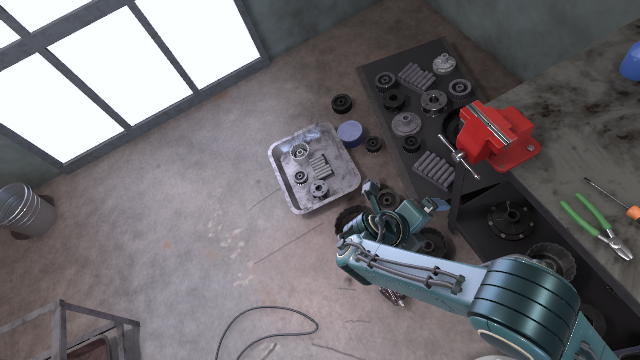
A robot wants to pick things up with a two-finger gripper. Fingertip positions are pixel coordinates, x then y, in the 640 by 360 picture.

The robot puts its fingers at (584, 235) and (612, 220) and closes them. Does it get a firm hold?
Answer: Yes

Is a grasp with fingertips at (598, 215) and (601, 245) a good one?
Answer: No

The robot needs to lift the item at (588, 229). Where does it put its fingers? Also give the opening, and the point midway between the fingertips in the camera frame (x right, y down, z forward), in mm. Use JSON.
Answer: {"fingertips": [[582, 234], [612, 218]], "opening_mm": 77, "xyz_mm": [622, 104, 855]}

